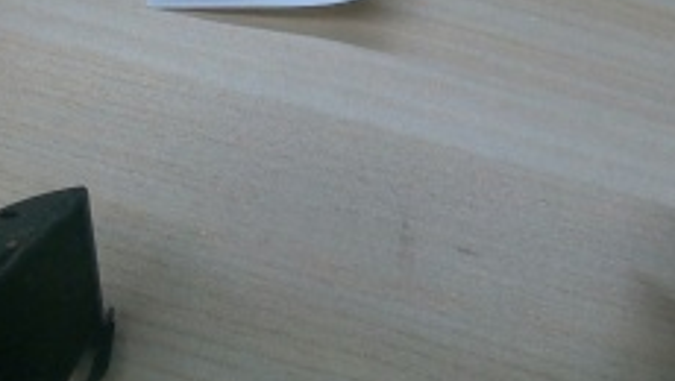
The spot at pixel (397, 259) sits 10.8 cm from the camera.
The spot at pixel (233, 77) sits 12.2 cm from the camera.
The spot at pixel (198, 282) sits 10.6 cm from the camera.
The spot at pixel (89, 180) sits 11.3 cm from the camera.
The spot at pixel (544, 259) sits 10.8 cm from the camera.
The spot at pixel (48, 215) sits 7.4 cm from the camera.
